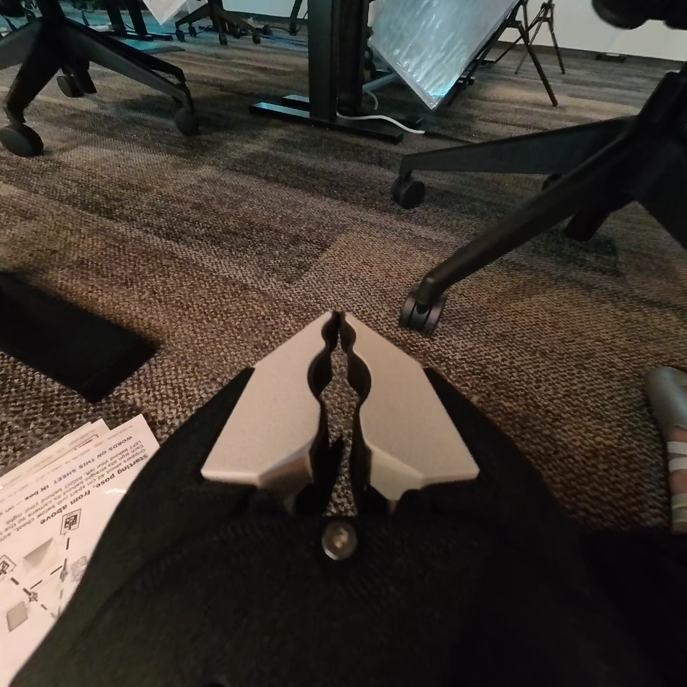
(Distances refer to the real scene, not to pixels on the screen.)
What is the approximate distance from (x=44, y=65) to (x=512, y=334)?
1.239 metres

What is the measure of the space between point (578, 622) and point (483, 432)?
0.122 feet

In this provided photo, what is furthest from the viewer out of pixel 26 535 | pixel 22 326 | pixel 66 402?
pixel 22 326

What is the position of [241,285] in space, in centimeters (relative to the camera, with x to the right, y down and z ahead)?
(-15.5, -8.8, 43.8)

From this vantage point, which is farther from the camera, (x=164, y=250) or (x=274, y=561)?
(x=164, y=250)

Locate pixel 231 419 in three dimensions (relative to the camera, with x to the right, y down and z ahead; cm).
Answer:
(-3.0, 2.0, 7.8)

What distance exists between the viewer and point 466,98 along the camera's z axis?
1489mm

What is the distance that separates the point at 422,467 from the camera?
0.066 m

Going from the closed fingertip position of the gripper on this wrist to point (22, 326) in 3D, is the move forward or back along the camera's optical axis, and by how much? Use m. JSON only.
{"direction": "forward", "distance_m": 0.173}

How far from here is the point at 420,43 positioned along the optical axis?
2.920 feet

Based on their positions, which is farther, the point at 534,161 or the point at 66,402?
the point at 534,161

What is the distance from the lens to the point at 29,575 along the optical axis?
211 millimetres

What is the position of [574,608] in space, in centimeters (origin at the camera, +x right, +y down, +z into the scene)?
(3.5, 4.0, 4.4)

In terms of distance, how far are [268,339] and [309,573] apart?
0.343 metres

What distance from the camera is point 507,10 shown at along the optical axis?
0.809 metres

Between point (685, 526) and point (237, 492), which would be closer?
point (237, 492)

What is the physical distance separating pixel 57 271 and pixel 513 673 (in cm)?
61.8

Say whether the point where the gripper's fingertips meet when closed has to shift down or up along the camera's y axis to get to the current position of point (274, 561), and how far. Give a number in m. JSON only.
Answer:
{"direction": "down", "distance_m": 0.051}

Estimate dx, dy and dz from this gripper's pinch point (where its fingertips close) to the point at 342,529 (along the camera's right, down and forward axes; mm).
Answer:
(0, 49, -100)

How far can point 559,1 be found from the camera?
3390 mm

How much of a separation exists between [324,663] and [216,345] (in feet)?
1.185

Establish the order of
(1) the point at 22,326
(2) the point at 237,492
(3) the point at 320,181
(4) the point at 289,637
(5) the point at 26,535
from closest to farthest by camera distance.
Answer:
(4) the point at 289,637 → (2) the point at 237,492 → (5) the point at 26,535 → (1) the point at 22,326 → (3) the point at 320,181

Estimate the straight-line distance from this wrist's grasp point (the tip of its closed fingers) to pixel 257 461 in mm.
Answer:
97

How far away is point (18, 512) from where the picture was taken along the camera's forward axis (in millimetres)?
235

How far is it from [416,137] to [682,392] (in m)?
1.048

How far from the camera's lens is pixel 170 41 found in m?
2.272

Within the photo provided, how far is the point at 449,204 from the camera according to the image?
0.669 m
